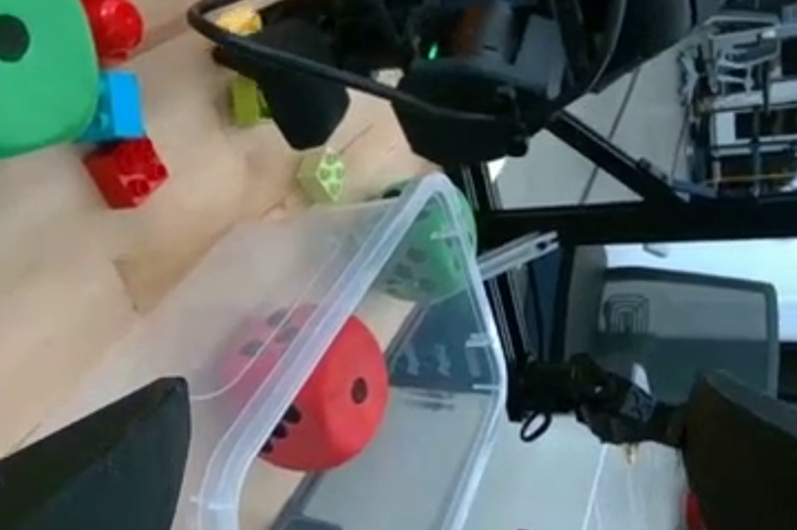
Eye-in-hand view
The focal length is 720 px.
Starting at the middle of the photo, does the path to the red block near x=129, y=173 head towards or away from the right border?
=> Away from.
Suppose the photo fades out column by column, beginning on the right. Is the blue block near x=120, y=124 gone before the middle of the picture?
=> No.
